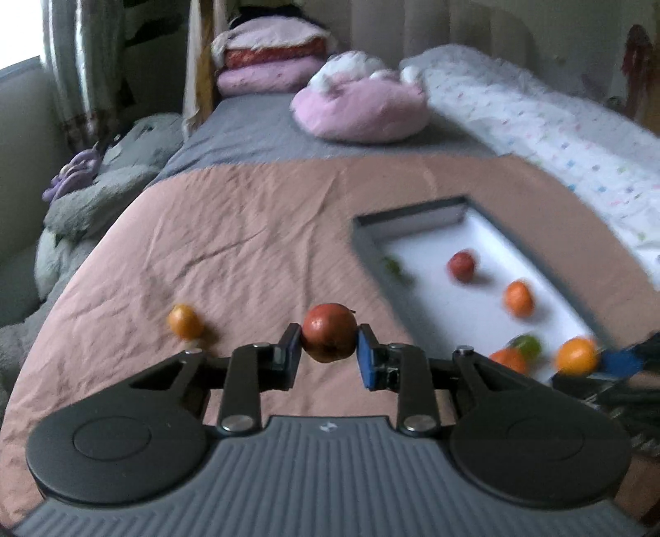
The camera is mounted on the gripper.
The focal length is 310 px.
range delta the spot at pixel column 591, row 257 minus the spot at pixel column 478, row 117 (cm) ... -45
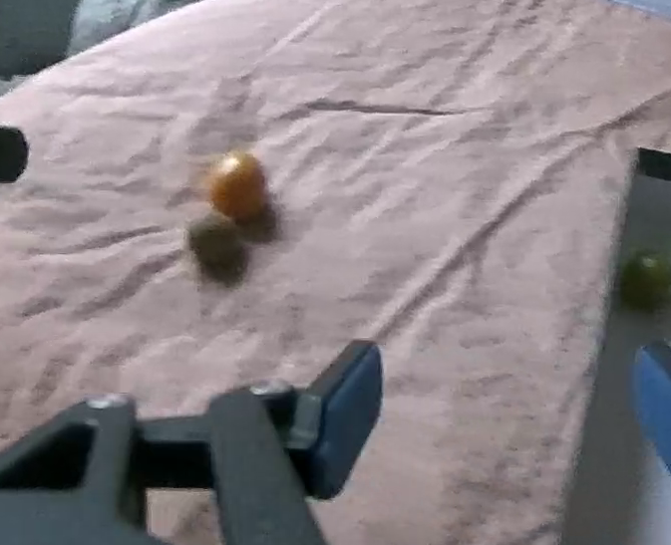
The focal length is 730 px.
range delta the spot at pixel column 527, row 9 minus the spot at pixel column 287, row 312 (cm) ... 19
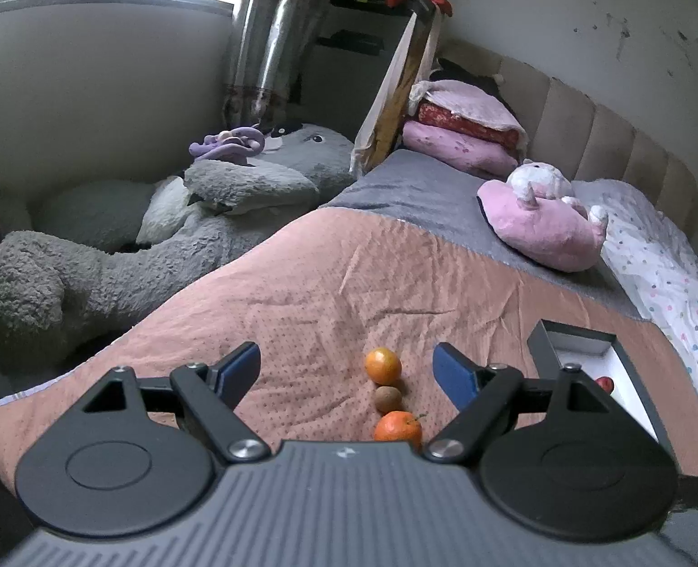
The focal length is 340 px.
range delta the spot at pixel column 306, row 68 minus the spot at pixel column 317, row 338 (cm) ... 131
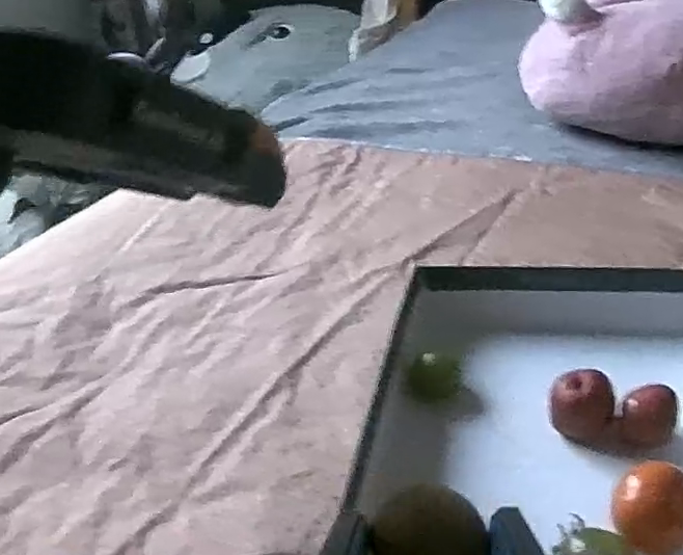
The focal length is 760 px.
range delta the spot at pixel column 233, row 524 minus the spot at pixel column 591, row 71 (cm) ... -31
